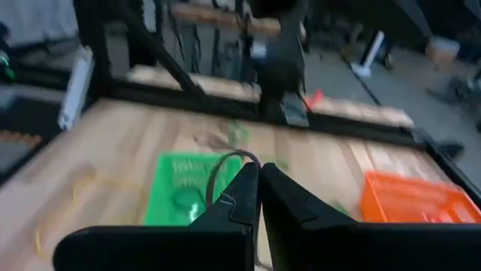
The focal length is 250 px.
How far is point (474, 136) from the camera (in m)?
2.451
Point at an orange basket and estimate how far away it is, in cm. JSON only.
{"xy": [401, 199], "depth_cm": 37.9}
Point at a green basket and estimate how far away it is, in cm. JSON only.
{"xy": [176, 206], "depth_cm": 33.1}
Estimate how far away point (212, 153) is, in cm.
43.6
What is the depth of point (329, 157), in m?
0.474
